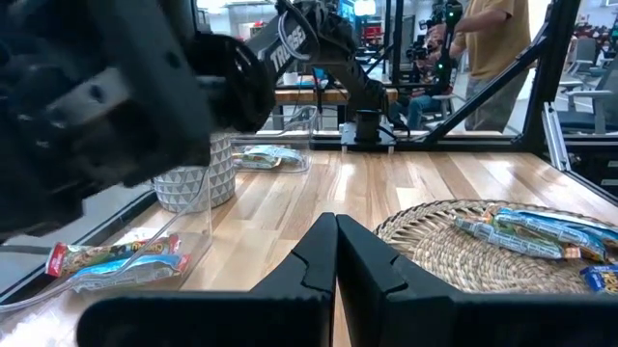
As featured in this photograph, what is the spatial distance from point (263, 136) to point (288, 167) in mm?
221

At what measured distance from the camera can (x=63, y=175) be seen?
11.3 cm

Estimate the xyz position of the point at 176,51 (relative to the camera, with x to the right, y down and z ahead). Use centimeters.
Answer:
(-4.3, -3.9, 9.8)

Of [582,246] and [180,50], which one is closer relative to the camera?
[180,50]

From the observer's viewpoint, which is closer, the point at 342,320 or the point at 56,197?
the point at 56,197

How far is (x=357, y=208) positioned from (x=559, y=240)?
0.835 ft

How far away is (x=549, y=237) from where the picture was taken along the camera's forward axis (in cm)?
35.9

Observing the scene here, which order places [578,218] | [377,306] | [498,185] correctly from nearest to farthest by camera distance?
[377,306] → [578,218] → [498,185]

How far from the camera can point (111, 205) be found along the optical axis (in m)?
0.505

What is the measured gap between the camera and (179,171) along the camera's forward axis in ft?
1.540

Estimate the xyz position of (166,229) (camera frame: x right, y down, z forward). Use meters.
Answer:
(-0.208, 0.077, 0.450)

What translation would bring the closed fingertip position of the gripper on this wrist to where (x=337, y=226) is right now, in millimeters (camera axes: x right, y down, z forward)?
(-2, -4, -17)

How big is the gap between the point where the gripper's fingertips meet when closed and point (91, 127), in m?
0.095

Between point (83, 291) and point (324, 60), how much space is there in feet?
1.369

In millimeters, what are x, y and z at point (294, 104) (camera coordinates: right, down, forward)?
(-101, -428, 1862)

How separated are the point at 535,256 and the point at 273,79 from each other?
1.150 ft

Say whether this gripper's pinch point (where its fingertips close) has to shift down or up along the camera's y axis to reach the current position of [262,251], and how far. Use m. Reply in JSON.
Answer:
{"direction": "down", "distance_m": 0.077}

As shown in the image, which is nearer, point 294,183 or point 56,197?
point 56,197

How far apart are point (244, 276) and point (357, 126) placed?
0.492 m

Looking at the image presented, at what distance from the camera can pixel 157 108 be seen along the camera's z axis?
0.093m

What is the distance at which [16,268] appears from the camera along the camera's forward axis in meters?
0.361

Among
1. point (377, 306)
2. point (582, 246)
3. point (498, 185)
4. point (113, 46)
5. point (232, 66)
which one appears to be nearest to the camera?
point (377, 306)

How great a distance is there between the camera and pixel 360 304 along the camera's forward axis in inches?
2.88

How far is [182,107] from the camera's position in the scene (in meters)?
0.095

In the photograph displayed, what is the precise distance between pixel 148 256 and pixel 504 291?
377mm

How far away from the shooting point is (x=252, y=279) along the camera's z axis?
0.352 metres

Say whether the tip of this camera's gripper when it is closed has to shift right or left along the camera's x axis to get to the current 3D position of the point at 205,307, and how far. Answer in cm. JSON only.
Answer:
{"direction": "left", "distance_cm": 2.2}
